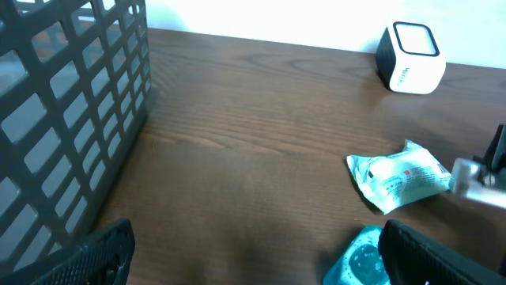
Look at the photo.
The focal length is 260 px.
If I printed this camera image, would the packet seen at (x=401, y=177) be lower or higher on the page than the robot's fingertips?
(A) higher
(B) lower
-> A
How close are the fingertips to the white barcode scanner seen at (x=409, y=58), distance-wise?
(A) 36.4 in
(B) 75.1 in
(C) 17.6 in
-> C
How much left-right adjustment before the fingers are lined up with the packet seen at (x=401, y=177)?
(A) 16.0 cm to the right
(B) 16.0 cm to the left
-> A
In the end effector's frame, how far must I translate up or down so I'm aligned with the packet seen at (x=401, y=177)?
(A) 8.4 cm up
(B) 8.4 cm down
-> B
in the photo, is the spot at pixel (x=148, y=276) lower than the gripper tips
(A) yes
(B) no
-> A
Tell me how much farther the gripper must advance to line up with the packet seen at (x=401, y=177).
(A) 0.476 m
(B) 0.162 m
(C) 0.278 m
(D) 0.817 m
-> B
